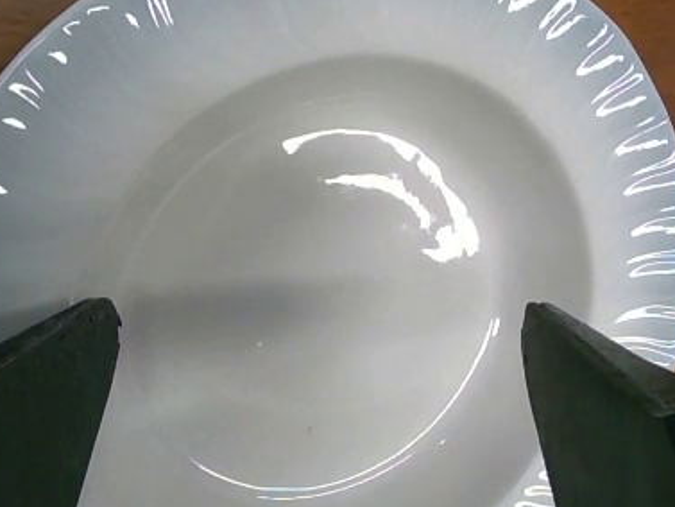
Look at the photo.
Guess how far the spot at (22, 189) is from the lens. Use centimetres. ~13.1 cm
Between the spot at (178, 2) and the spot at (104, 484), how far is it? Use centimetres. ~11.6 cm
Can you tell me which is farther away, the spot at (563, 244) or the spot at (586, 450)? The spot at (563, 244)
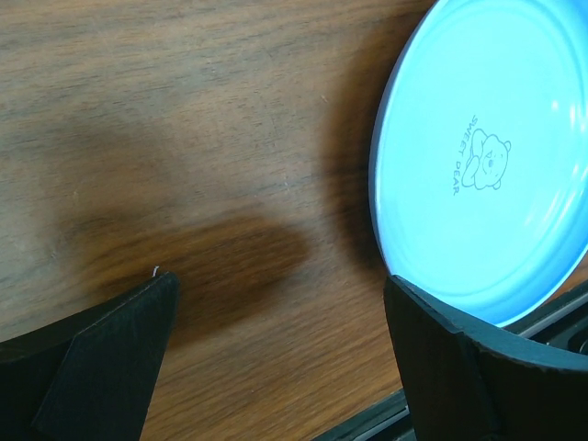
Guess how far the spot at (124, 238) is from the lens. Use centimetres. ~14.1 cm
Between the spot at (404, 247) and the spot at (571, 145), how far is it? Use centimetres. ~14.5 cm
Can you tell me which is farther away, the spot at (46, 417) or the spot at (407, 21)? The spot at (407, 21)
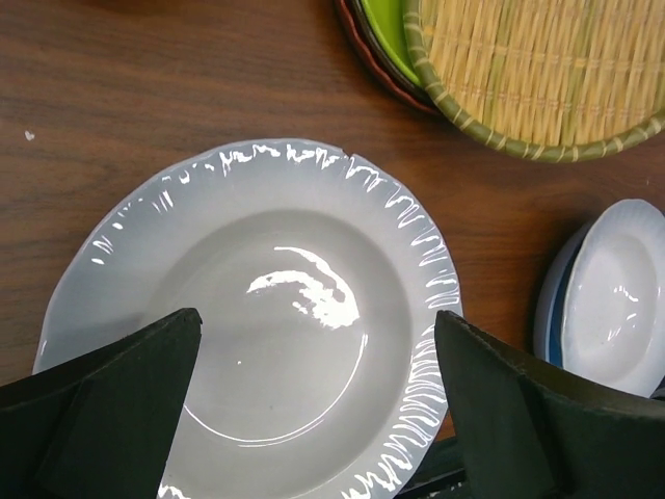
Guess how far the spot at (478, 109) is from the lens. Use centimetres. ~24.0 cm
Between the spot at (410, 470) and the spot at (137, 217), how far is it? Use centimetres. ~19.5 cm
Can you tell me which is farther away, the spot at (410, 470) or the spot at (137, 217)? The spot at (410, 470)
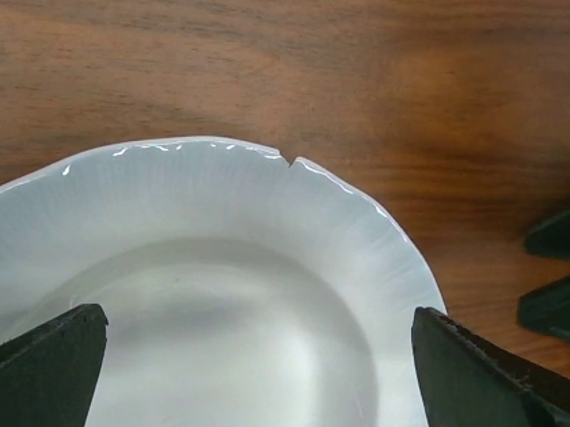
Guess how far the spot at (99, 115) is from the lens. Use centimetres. ~18.0 cm
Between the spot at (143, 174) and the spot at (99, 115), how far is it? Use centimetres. ~4.4 cm
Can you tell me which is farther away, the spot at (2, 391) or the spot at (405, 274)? The spot at (405, 274)
